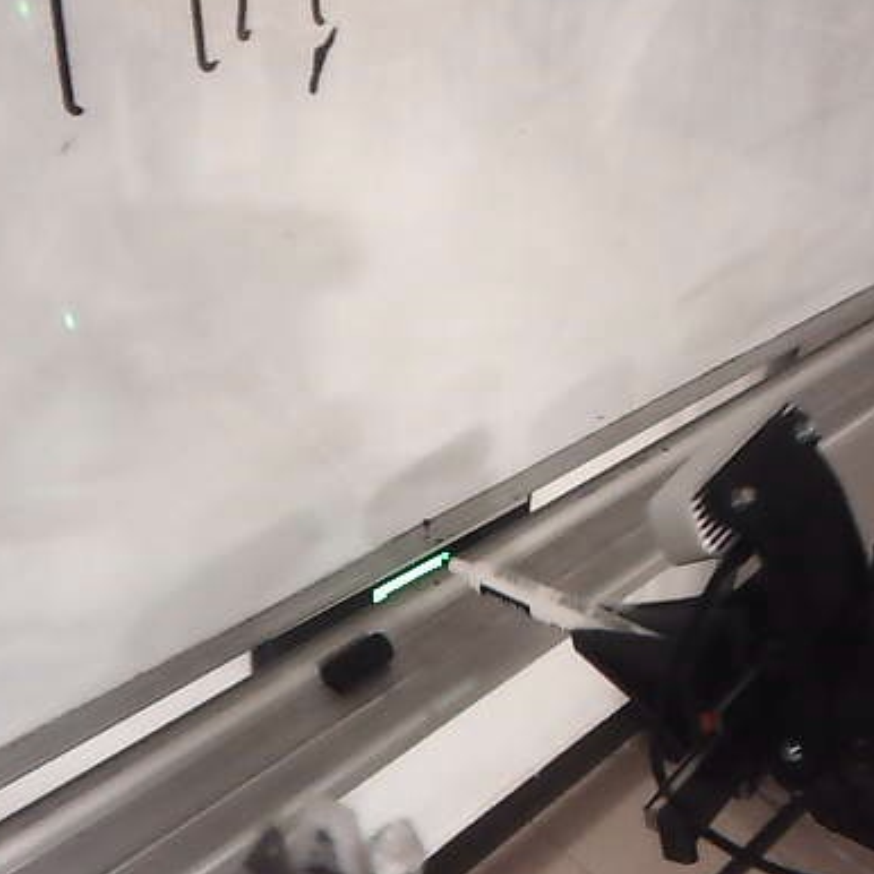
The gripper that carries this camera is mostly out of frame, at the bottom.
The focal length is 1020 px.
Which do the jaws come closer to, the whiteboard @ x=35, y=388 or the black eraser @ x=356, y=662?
the whiteboard
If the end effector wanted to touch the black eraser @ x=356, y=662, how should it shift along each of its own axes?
left: 0.8 cm / down: 23.2 cm / forward: 29.6 cm
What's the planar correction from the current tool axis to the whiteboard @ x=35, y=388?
left: 10.2 cm / down: 5.8 cm
